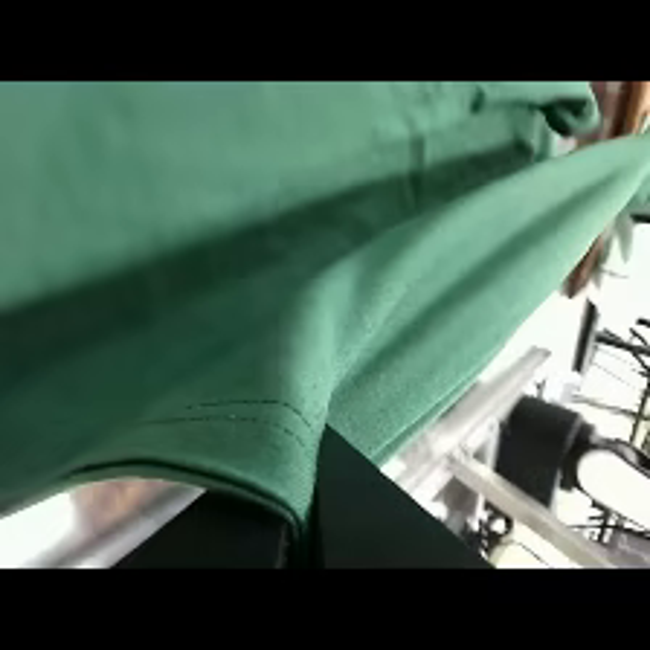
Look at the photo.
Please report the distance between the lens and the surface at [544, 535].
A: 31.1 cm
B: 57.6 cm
B: 57.6 cm
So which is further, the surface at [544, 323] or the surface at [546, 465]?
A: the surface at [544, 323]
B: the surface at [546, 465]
A: the surface at [544, 323]
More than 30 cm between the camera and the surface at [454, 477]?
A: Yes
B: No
A: Yes
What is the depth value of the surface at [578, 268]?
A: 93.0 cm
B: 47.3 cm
A: 93.0 cm
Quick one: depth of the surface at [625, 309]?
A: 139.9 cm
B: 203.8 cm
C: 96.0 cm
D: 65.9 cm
C: 96.0 cm
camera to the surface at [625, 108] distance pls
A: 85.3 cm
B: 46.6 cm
A: 85.3 cm
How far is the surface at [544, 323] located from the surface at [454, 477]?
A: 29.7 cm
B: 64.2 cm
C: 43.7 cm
A: 29.7 cm
